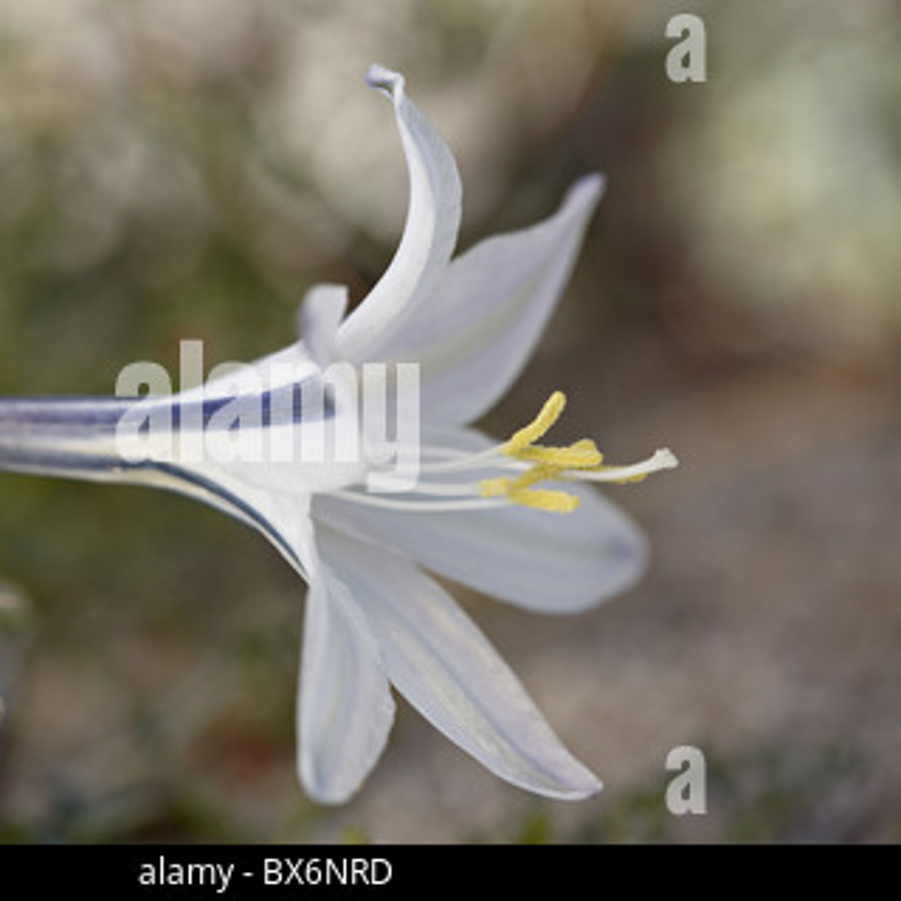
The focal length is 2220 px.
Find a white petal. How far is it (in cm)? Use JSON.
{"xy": [511, 547], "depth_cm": 23.5}
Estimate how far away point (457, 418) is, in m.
0.234
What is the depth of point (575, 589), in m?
0.237
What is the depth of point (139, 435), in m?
0.215
